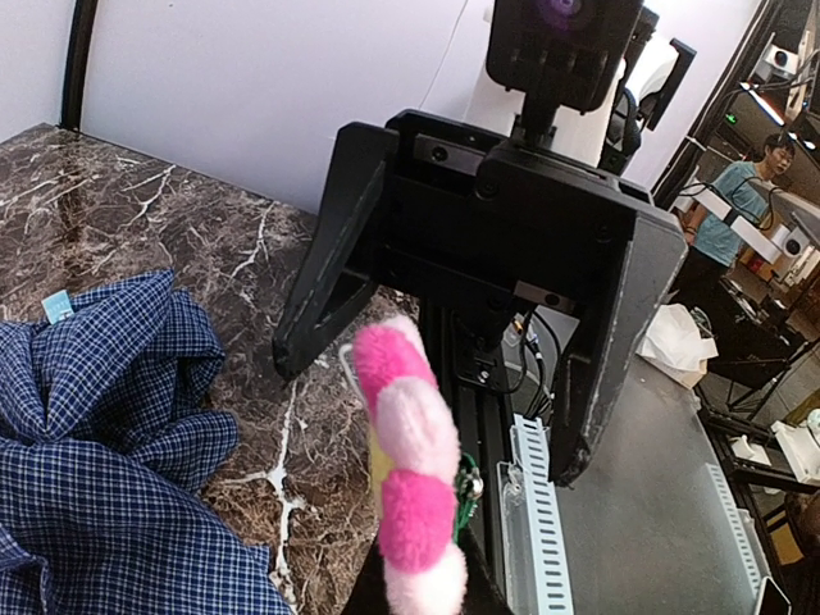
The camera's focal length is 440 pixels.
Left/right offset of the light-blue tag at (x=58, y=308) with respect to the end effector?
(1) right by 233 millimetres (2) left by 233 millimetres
2

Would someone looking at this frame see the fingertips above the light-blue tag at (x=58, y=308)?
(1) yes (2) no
2

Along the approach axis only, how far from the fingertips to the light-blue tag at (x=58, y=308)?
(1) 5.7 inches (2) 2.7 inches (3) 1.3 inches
1

